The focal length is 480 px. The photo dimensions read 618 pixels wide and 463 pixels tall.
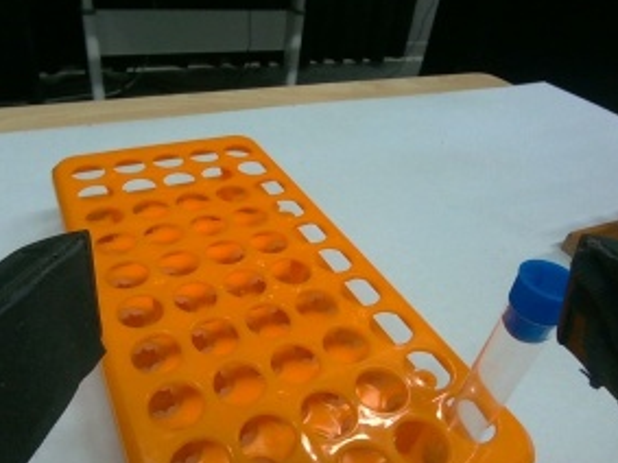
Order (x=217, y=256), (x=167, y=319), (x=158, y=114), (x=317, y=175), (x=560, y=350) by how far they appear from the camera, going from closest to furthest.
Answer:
(x=167, y=319) < (x=217, y=256) < (x=560, y=350) < (x=317, y=175) < (x=158, y=114)

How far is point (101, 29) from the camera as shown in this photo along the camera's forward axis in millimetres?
1571

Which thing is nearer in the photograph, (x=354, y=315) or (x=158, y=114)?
(x=354, y=315)

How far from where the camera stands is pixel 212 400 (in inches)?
6.18

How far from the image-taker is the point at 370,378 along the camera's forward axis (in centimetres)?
17.8

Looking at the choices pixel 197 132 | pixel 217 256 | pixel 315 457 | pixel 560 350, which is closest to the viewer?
pixel 315 457

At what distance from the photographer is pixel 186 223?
233 millimetres

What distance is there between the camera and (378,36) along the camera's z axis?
2.620 meters

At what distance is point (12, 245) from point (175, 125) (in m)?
0.191

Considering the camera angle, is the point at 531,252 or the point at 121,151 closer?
the point at 121,151

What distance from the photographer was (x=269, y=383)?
166 mm

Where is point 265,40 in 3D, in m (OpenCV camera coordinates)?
(-0.177, -0.766, 1.891)

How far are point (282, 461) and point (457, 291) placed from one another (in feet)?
0.600

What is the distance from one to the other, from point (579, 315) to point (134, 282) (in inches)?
6.57

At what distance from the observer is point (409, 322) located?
0.202 meters

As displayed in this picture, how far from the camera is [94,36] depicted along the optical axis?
4.990 feet

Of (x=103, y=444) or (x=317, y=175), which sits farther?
(x=317, y=175)

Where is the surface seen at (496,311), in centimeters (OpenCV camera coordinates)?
(11.1, 4.7, 28.7)

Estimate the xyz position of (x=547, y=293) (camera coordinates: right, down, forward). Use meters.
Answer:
(0.061, 0.016, 0.125)

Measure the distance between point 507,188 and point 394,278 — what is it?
0.578 feet

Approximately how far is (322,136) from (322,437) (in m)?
0.327

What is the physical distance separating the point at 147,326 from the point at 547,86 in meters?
0.668

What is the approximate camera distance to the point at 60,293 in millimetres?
72
